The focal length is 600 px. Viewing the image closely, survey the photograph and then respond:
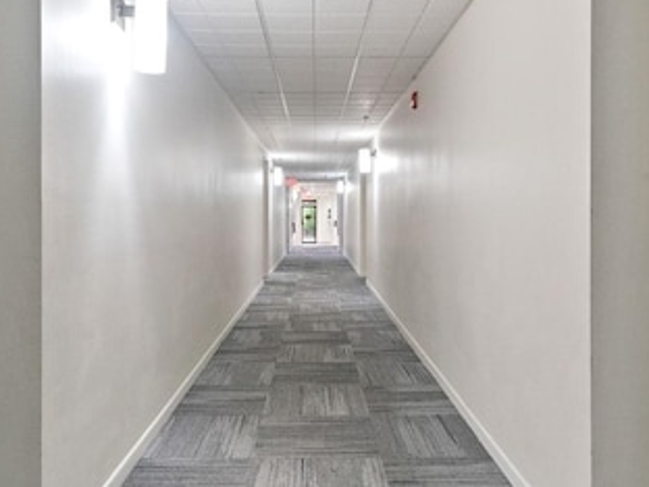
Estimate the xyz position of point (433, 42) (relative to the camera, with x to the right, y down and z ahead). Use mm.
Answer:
(713, -1308, 3946)

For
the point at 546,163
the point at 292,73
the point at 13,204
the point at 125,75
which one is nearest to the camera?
the point at 13,204

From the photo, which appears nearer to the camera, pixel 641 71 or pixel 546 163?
pixel 641 71

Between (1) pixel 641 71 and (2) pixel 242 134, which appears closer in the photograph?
(1) pixel 641 71

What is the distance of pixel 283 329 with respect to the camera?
5.89 metres

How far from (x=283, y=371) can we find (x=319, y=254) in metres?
13.0

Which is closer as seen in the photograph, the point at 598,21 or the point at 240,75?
the point at 598,21

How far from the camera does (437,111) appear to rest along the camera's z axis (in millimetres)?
4139

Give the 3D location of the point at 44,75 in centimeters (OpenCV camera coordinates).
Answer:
(-83, -50, 180)

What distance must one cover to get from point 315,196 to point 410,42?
72.1 feet

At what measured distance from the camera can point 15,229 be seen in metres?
1.77

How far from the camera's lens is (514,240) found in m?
2.52

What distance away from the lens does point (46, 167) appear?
1.82m

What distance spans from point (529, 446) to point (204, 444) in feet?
5.05

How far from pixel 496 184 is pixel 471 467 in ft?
4.24

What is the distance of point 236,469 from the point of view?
2.68 m

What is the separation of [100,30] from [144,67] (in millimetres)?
236

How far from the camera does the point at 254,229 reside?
846 centimetres

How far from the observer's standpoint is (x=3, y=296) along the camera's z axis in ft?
5.82

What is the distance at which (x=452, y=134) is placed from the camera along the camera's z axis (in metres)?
3.71

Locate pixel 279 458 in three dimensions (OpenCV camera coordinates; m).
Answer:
(-0.21, 1.01, 2.80)

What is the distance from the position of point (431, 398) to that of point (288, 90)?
3.08m

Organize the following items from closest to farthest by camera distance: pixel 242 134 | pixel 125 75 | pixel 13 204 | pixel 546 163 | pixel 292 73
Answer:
1. pixel 13 204
2. pixel 546 163
3. pixel 125 75
4. pixel 292 73
5. pixel 242 134
